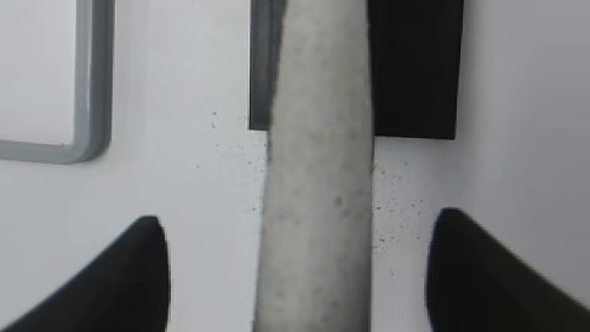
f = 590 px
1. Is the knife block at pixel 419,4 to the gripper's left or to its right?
right
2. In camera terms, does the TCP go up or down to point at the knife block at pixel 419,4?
up
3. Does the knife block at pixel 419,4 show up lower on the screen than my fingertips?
no
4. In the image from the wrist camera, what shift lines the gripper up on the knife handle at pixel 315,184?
right: 0.2 cm, up: 3.1 cm
